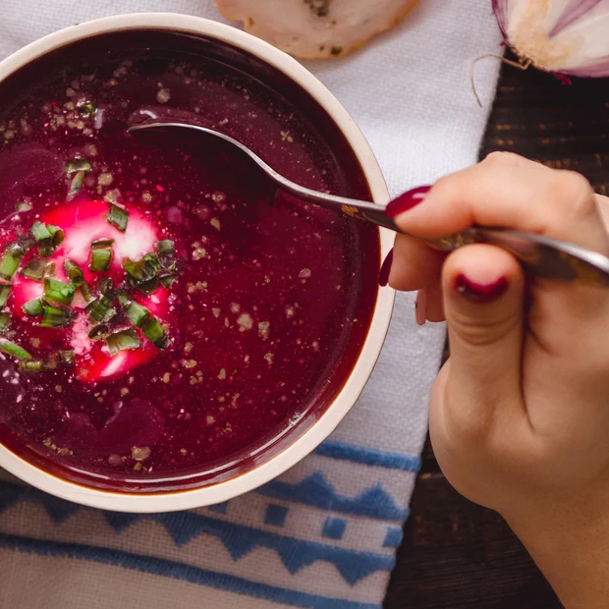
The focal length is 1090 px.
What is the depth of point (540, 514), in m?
0.412
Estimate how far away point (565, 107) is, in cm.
48.2
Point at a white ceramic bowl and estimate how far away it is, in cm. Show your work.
Pixel: (353, 375)
Edge pixels: (136, 13), (180, 509)
Size in the image = sqrt((180 - 136)^2 + (509 - 13)^2) = 498 px
Actual size ≈ 18.4 cm
Distance from the camera = focal length * actual size / size in the image = 1090 * 18.4 / 498 = 40.3 cm
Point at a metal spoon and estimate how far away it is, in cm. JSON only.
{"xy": [506, 239], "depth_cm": 30.9}
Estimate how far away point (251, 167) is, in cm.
40.6
